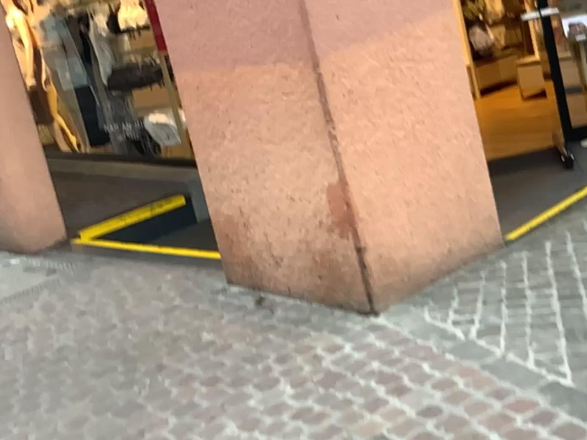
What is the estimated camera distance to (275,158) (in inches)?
166

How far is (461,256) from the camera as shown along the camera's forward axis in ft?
14.7

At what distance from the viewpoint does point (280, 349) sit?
12.9ft

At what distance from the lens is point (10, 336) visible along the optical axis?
477cm

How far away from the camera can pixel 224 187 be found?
4580 mm

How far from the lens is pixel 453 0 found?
4.53m

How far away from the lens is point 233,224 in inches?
181

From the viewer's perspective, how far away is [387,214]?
13.5 ft

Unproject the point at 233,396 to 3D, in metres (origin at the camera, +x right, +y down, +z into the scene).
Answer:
(-0.20, 0.62, 3.61)

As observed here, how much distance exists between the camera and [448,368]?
3.42m
